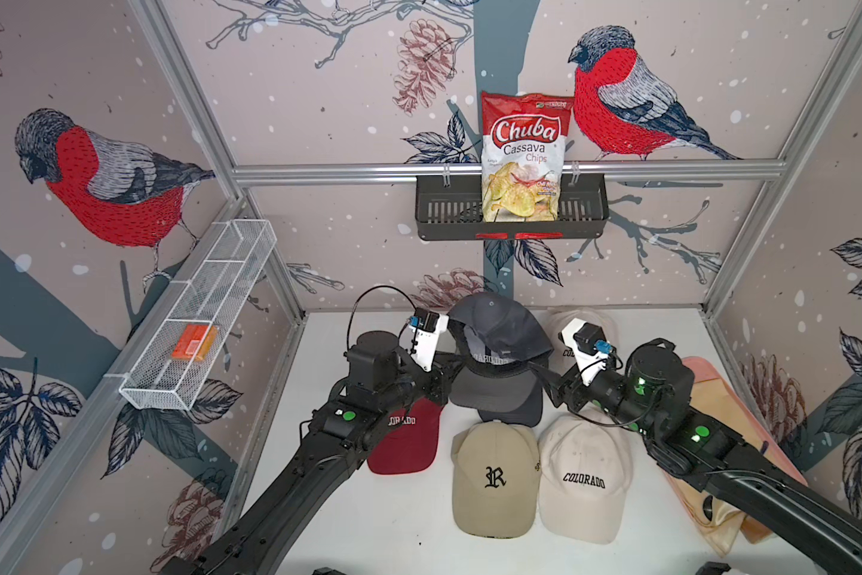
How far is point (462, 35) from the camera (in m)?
0.790
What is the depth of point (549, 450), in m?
0.915
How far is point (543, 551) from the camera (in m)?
0.839
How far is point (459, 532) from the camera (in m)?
0.838
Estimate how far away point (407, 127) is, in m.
0.913
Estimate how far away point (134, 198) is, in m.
0.722
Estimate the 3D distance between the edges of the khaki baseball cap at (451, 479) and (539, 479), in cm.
17.8
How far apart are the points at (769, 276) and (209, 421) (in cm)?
130.2
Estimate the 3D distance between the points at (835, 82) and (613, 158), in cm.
40.2
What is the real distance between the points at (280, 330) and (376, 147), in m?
0.596
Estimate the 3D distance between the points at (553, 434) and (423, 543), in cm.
33.3
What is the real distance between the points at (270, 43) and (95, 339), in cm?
58.7
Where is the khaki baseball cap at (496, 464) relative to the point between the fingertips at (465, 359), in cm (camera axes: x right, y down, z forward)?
5.7, 21.2, 10.7
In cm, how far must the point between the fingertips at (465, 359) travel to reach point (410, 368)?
12.2
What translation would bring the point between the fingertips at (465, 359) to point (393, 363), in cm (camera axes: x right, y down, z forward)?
-9.1, 0.0, -16.6
